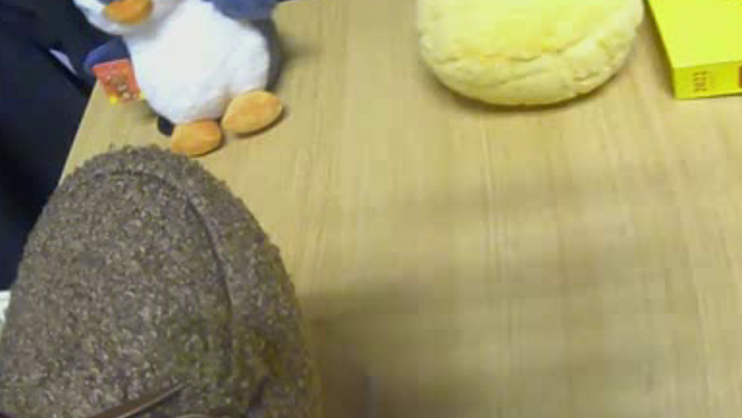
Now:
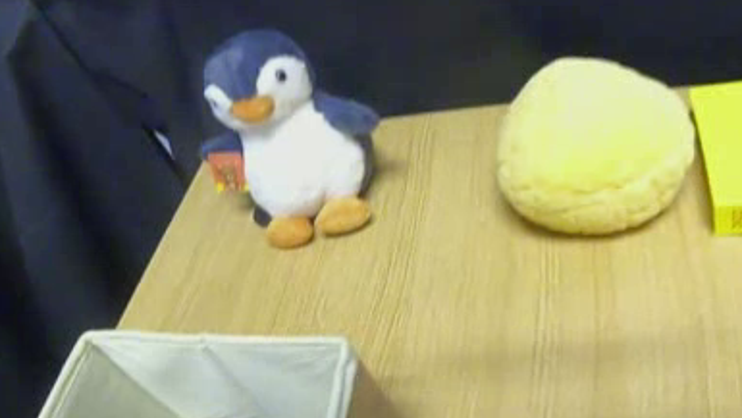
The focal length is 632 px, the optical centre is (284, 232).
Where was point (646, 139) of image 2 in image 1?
out of view
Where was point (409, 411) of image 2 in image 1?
[353, 326]
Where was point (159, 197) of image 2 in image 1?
[66, 119]
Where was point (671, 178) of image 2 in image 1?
[620, 38]
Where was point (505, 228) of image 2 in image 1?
[437, 106]
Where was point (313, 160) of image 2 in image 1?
[209, 55]
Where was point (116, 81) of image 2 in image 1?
out of view
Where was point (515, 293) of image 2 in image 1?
[457, 179]
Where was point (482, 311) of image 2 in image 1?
[424, 205]
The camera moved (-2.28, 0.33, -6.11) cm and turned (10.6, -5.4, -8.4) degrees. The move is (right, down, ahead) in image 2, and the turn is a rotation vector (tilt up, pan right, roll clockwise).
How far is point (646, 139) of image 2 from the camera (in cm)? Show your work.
Same point in image 1: out of view, so can't triangulate
Depth ~ 42.4 cm
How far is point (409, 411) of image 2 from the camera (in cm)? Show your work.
Same point in image 1: (353, 326)
Lens distortion: too large to triangulate
Depth ~ 45.2 cm
